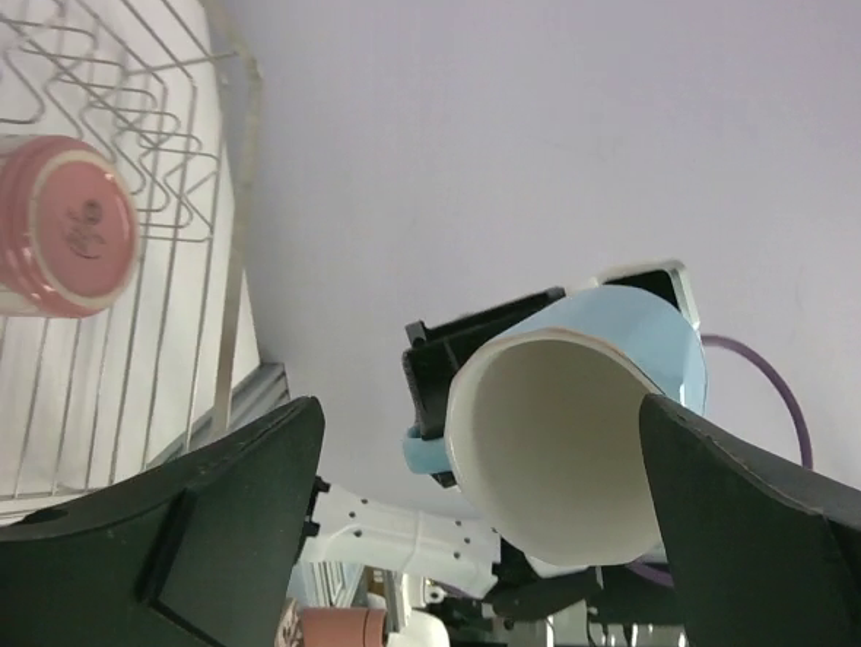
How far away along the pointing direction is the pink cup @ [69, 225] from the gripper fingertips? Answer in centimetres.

12.8 cm.

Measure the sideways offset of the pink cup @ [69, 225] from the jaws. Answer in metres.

0.194 m to the left.

